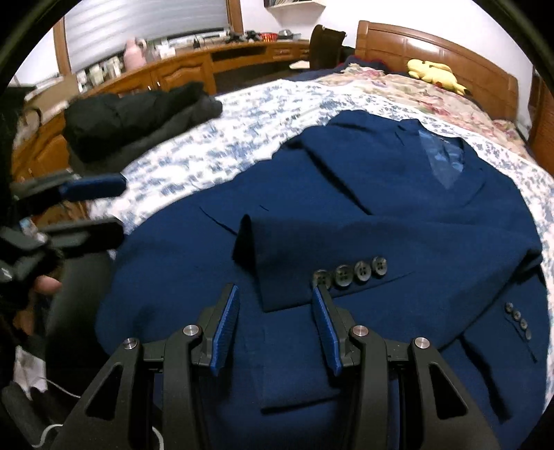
Quick one: the wooden desk near 208,66 nearer the lens than the spot at pixel 380,277?
no

What's the z-distance of the spot at pixel 170,165 from the camera? Report lengths in centimeters. Tell me briefly.
Somewhere near 30.2 cm.

Which sits in front relative to the camera, the spot at pixel 184,91 or the spot at pixel 276,261? Tell me briefly.
It's the spot at pixel 276,261.

